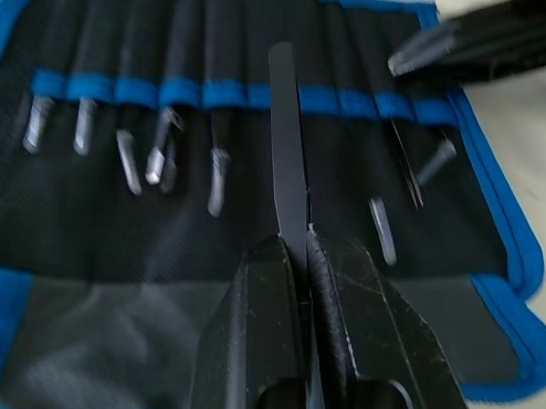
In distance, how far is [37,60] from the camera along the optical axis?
0.167 metres

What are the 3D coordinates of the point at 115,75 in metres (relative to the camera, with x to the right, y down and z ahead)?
(-0.063, -0.052, 0.171)

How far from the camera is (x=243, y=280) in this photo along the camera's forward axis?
74 mm

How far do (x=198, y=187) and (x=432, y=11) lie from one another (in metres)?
0.164

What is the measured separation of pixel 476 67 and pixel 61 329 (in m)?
0.188

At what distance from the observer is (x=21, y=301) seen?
0.409ft

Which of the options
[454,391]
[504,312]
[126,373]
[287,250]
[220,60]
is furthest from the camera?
[220,60]

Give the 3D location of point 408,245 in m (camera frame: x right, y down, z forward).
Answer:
(0.049, 0.015, 0.160)

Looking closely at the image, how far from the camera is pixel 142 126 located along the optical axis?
0.537ft

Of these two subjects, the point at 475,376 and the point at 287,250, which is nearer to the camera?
the point at 287,250

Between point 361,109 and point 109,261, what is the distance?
0.388 ft

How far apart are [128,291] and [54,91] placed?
3.38 inches

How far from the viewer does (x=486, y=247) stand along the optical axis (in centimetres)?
16.6

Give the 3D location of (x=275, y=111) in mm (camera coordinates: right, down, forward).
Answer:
(1, -27, 124)

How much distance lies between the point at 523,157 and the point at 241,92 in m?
0.129

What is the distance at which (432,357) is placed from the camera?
61 mm

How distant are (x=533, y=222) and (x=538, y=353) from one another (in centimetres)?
6.1

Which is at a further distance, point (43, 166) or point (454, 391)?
point (43, 166)

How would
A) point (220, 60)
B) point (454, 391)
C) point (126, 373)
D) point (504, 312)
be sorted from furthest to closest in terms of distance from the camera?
point (220, 60), point (504, 312), point (126, 373), point (454, 391)

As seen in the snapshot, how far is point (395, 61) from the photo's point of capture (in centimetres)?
20.1

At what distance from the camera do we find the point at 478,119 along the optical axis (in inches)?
8.00

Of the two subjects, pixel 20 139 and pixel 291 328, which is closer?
pixel 291 328

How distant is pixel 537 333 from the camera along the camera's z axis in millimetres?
143
